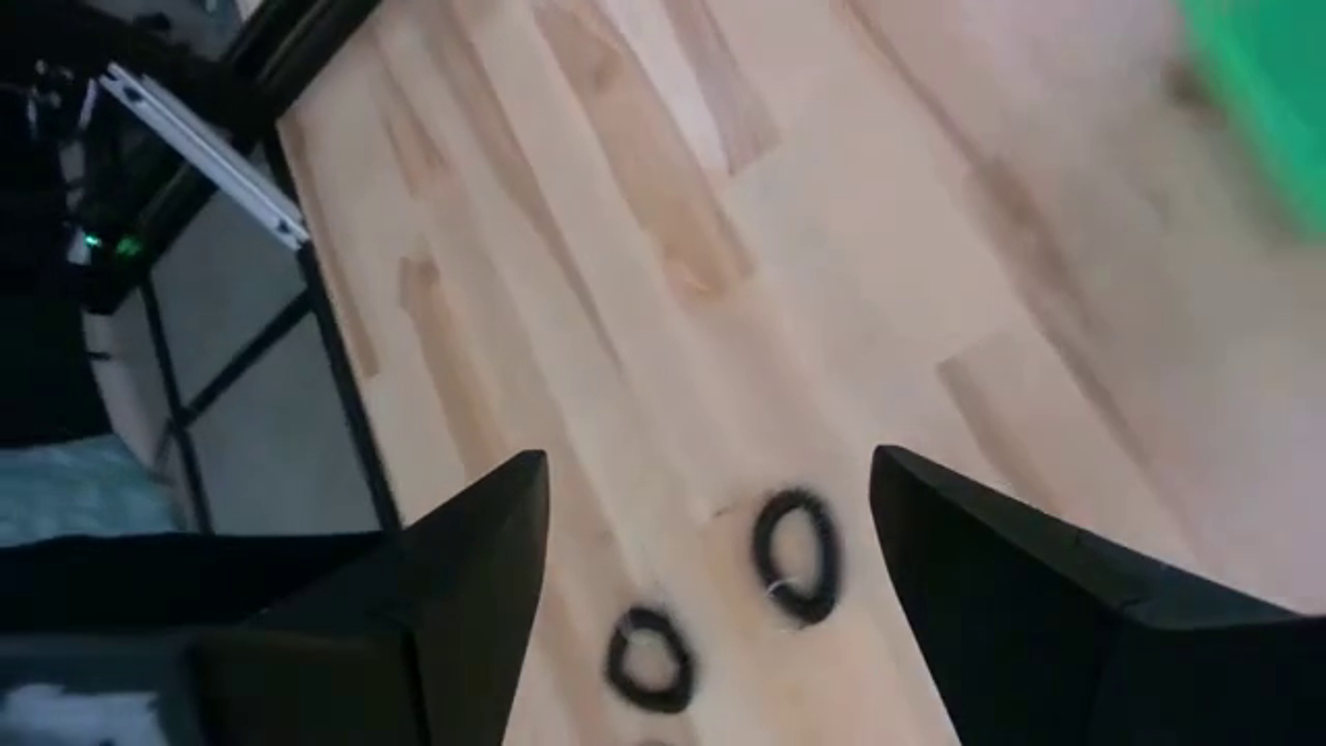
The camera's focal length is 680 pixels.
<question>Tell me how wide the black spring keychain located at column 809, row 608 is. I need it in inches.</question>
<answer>1.6 inches</answer>
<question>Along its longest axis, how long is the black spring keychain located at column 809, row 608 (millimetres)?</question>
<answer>58 millimetres</answer>
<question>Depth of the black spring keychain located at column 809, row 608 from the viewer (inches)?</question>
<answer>11.6 inches</answer>
